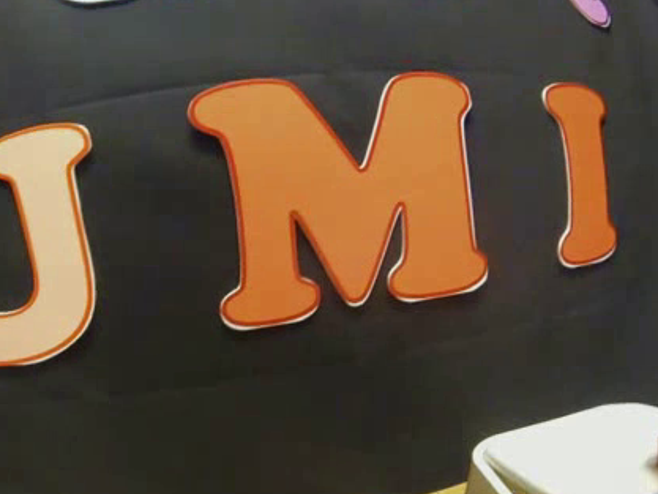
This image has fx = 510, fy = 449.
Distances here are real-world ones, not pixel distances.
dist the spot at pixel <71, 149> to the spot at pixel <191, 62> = 6.7 inches
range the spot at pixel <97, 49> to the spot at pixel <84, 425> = 18.7 inches
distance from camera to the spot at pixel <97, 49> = 18.4 inches
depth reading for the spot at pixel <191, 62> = 19.7 inches
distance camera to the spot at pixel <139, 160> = 18.9 inches
